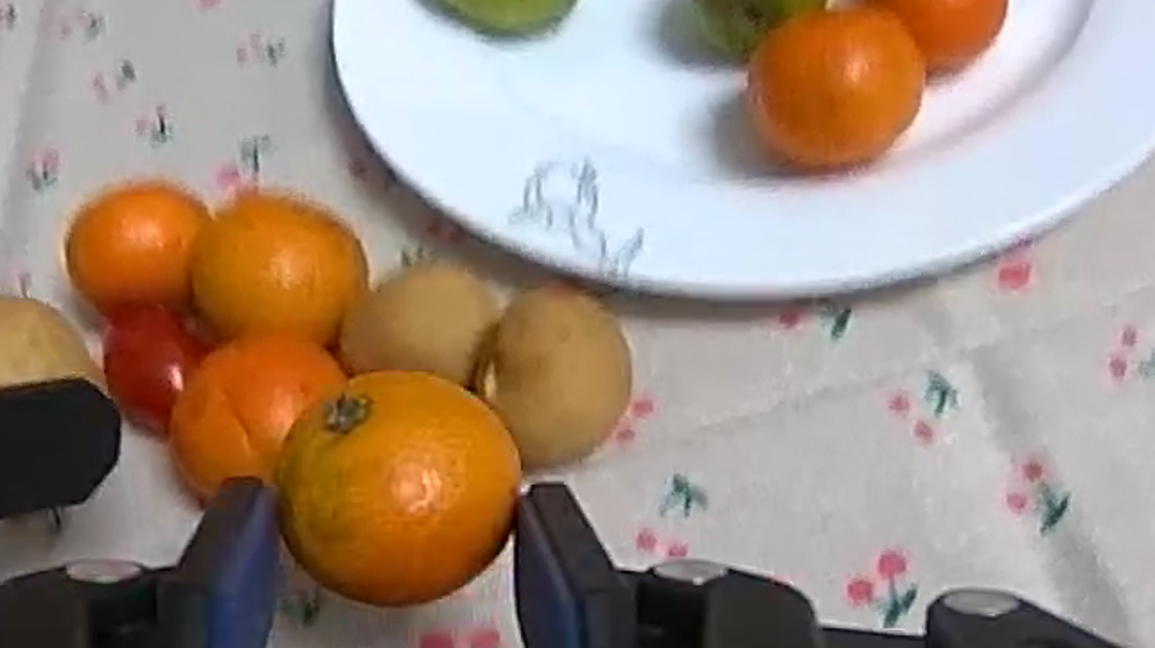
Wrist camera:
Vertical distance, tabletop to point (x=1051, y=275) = 0.0cm.
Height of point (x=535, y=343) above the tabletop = 2.0cm.
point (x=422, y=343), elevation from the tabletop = 1.7cm.
